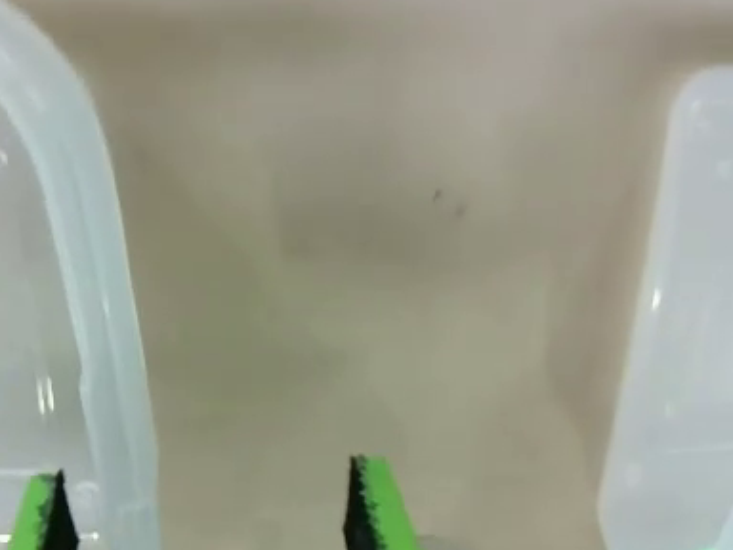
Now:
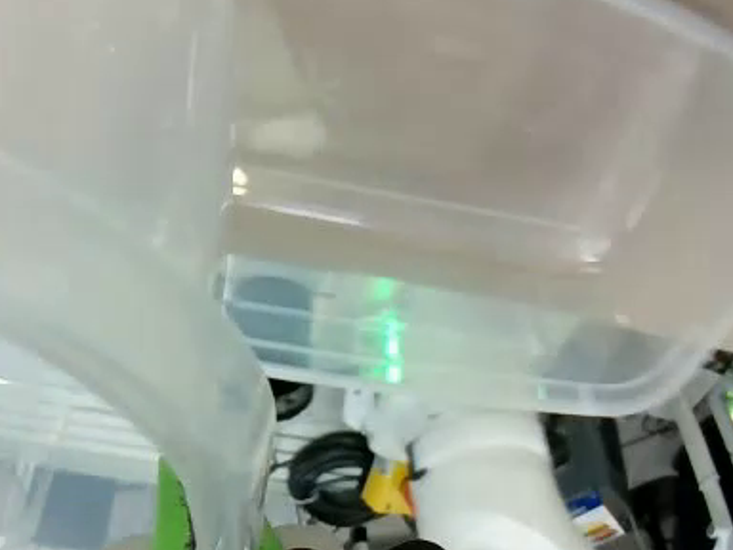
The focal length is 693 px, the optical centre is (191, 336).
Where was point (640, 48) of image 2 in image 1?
out of view
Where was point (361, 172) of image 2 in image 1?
out of view
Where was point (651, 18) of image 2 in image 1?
out of view
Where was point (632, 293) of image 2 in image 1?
out of view
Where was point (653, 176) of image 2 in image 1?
out of view
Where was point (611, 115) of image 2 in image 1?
out of view
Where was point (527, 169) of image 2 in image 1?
out of view
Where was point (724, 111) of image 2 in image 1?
out of view
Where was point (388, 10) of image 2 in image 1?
out of view
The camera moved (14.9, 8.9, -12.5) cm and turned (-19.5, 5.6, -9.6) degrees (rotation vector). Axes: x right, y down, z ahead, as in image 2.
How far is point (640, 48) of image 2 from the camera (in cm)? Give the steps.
In image 1: out of view, so can't triangulate
Estimated depth ≈ 27.5 cm
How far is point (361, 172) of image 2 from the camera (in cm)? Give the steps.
In image 1: out of view, so can't triangulate
Estimated depth ≈ 35.2 cm
